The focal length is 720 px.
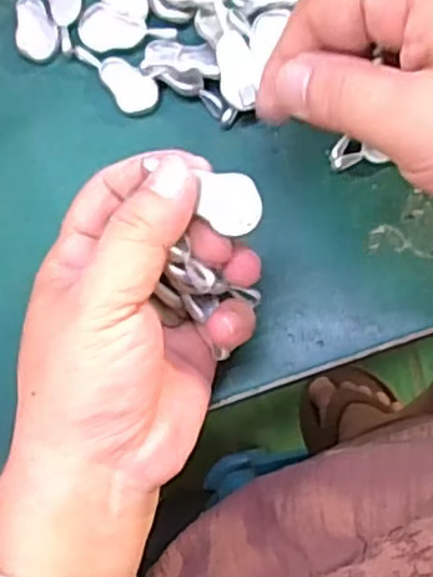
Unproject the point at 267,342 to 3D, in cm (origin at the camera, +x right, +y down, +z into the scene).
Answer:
(2.1, 2.4, 30.2)

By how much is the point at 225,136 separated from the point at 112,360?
0.133 metres

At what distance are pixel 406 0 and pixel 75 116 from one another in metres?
0.160

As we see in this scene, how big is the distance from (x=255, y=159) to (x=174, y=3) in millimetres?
72

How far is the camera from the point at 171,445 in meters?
0.243

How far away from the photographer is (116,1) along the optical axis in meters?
0.335

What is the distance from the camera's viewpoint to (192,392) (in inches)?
10.12

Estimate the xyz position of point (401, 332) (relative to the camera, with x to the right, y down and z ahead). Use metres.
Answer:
(0.074, 0.019, 0.293)

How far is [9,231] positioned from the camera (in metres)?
0.323

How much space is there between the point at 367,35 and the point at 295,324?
0.370 ft

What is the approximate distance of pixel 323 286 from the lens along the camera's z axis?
0.303 meters

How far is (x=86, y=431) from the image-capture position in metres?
0.225

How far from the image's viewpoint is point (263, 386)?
29.5 centimetres

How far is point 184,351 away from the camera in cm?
27.2

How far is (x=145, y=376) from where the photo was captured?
0.747 feet

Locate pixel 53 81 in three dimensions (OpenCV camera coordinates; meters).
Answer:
(-0.071, -0.087, 0.335)
